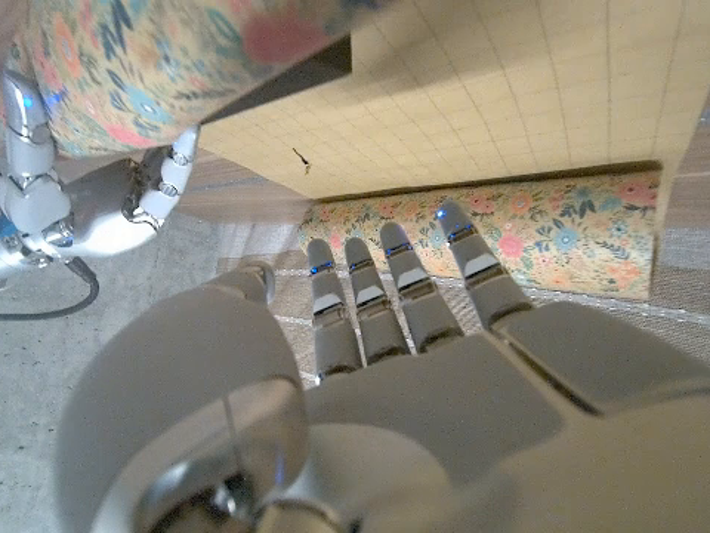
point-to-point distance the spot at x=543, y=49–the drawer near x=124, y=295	drawer not visible
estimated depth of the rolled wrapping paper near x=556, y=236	33.7 centimeters
